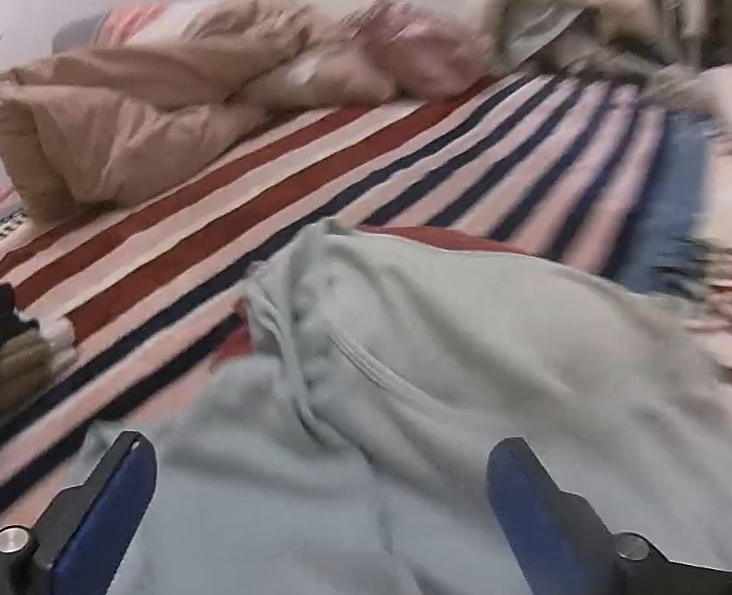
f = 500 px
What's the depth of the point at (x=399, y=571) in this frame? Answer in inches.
8.6 in

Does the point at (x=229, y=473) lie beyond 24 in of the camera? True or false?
false

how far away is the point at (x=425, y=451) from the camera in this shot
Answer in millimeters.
261 mm

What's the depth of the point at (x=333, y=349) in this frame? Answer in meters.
0.309 m

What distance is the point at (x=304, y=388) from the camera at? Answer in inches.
11.9 in

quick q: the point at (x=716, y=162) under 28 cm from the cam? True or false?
false

